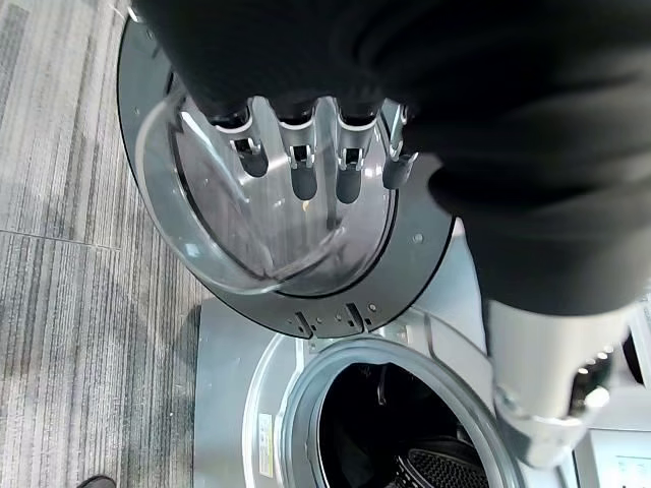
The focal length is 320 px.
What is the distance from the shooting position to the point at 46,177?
0.524 metres

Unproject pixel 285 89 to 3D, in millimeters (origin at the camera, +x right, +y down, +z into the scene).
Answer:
(-11, -40, 74)

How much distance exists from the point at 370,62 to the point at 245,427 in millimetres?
567

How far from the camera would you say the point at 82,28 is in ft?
2.000

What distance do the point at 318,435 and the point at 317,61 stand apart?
0.534 m

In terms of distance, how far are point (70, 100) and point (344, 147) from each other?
69.0 centimetres

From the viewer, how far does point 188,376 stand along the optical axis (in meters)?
0.645

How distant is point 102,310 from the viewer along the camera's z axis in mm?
553

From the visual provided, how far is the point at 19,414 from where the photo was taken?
44.8 cm

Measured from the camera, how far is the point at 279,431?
49.0 centimetres

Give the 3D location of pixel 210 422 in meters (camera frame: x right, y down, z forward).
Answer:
(-0.220, 0.289, 0.568)

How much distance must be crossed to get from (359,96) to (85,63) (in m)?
0.790

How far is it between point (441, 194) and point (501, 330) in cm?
3.6

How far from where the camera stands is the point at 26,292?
1.581ft

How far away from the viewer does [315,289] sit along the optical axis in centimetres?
40.3

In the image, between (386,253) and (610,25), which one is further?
(386,253)

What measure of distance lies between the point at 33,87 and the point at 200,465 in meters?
0.709

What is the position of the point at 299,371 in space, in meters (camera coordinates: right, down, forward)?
(-0.052, 0.170, 0.485)

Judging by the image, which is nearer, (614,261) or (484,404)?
(614,261)

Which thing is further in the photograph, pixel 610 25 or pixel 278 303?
pixel 278 303

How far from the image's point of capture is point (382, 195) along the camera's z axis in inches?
12.29

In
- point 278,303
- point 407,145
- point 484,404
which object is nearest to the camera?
point 407,145

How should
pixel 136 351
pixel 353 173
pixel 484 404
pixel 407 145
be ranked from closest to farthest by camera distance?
pixel 407 145 < pixel 353 173 < pixel 484 404 < pixel 136 351
